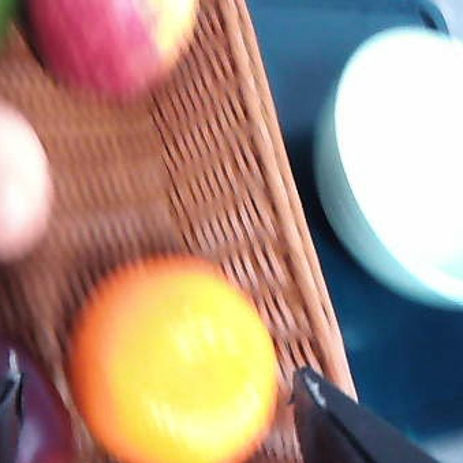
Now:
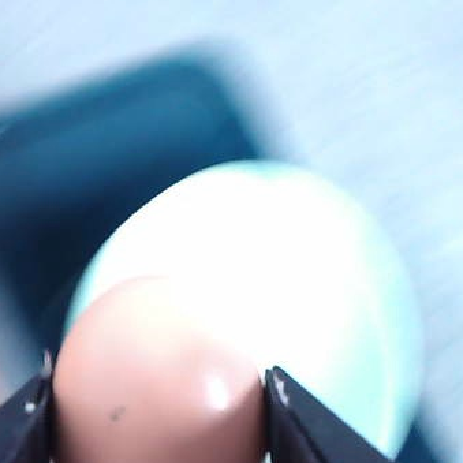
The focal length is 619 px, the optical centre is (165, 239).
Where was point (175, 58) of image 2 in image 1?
out of view
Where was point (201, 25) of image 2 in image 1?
out of view
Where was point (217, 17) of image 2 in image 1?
out of view
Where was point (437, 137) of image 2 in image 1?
out of view
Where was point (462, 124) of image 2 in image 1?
out of view
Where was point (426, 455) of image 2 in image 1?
out of view
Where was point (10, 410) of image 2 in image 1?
on the gripper
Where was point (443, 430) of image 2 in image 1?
out of view
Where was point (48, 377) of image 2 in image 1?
on the gripper
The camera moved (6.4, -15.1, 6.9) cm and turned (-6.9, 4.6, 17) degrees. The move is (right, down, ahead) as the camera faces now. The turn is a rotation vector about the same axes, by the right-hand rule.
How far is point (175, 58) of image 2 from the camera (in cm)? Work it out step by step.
Same point in image 1: out of view, so can't triangulate
Depth ≈ 33.9 cm
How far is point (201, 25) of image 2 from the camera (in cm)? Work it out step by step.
Same point in image 1: out of view, so can't triangulate
Depth ≈ 35.4 cm
